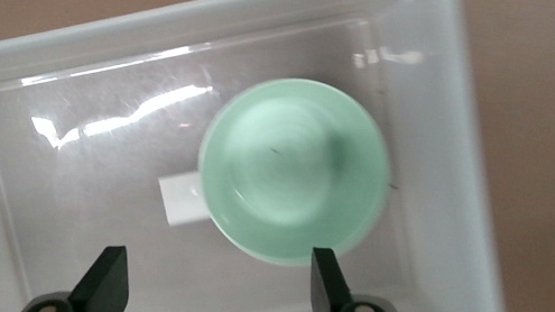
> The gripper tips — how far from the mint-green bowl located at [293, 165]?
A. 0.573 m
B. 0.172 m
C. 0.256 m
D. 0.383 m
B
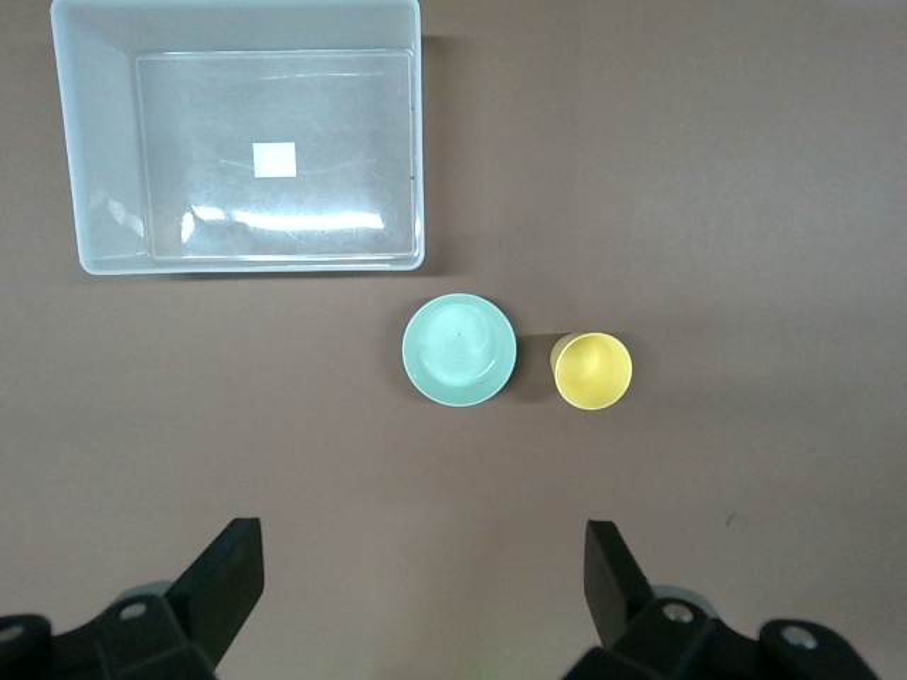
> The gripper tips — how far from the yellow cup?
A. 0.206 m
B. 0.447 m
B
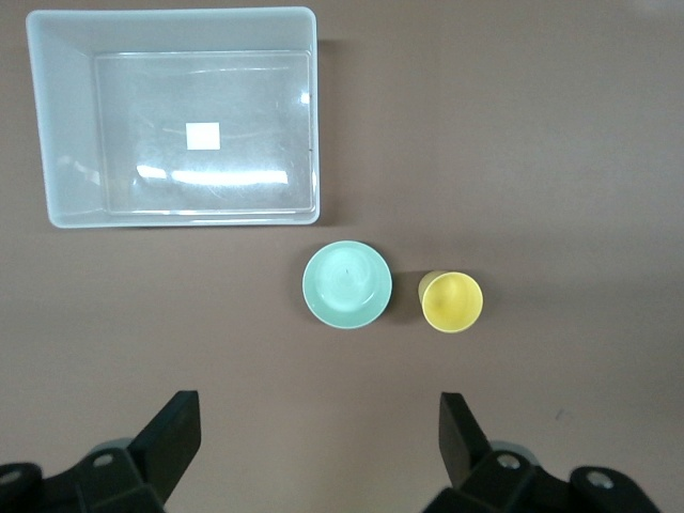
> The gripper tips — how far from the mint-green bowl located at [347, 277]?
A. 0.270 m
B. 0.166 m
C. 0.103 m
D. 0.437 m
D
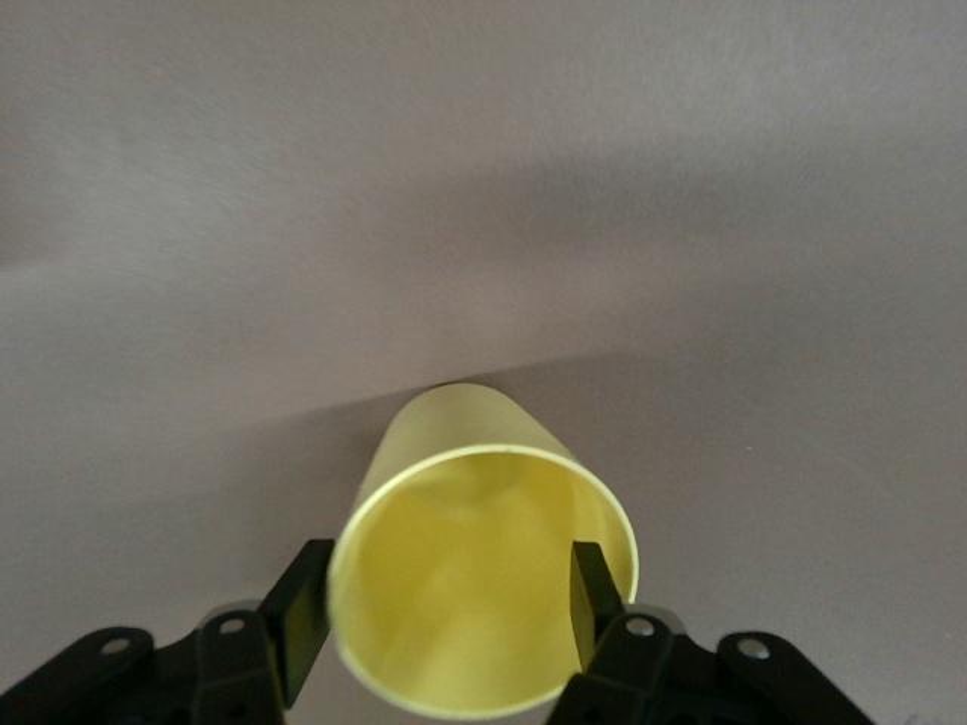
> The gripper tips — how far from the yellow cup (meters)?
0.028 m
